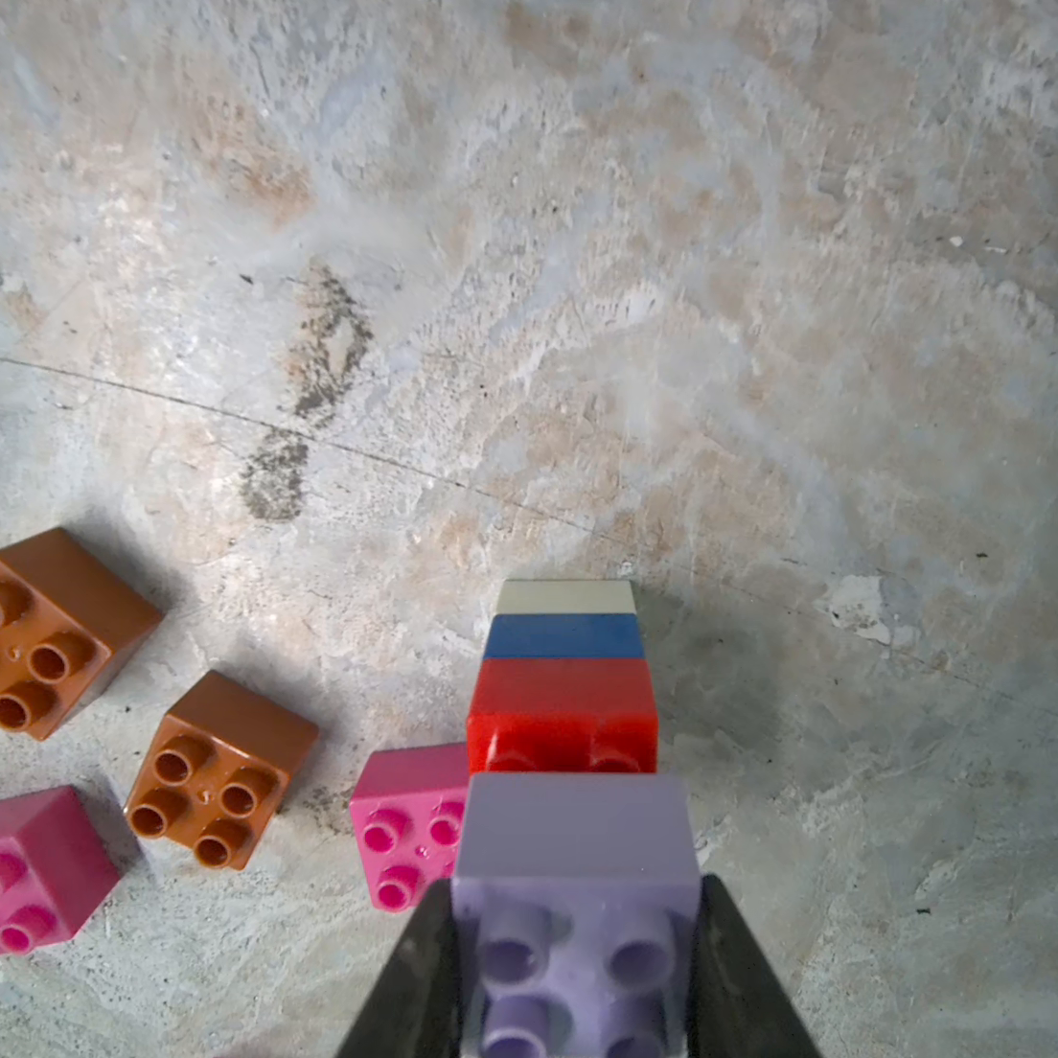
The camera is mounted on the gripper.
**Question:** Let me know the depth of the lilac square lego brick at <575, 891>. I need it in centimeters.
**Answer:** approx. 8.0 cm

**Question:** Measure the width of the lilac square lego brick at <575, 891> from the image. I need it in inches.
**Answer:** approx. 1.2 in

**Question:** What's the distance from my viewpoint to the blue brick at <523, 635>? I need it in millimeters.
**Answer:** approx. 134 mm

